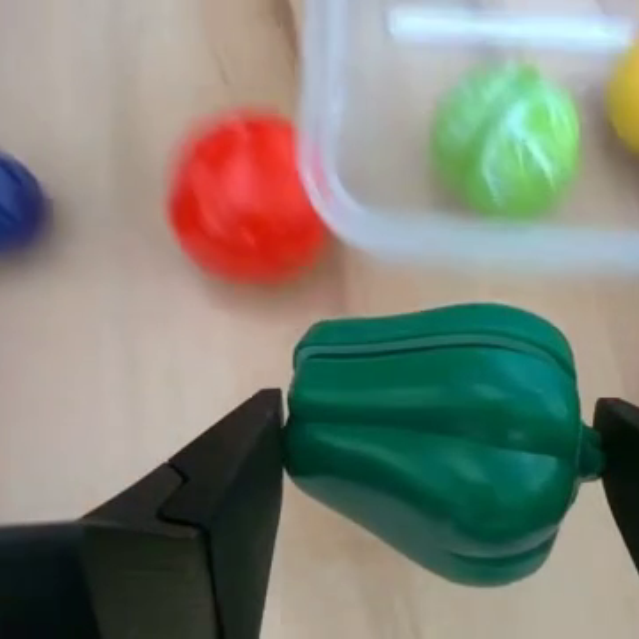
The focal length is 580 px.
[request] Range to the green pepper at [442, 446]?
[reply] approximately 9.3 centimeters
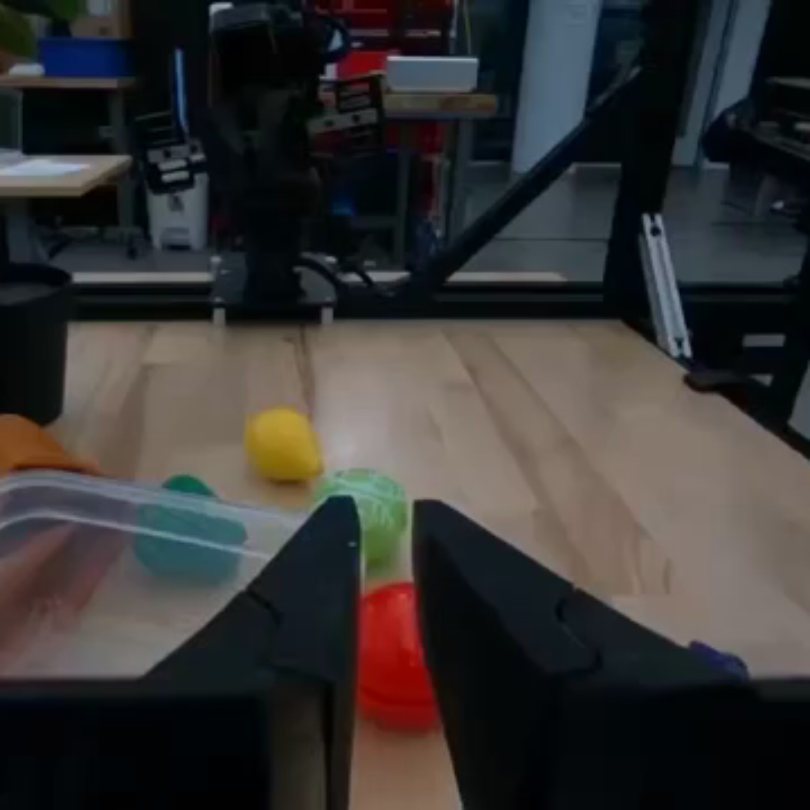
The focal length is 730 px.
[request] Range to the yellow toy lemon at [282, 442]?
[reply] approximately 43.4 centimeters
